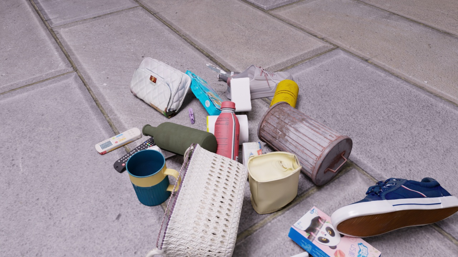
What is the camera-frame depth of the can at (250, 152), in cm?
78.7
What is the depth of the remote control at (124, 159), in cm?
86.3
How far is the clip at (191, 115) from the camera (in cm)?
96.6
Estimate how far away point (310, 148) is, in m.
0.732
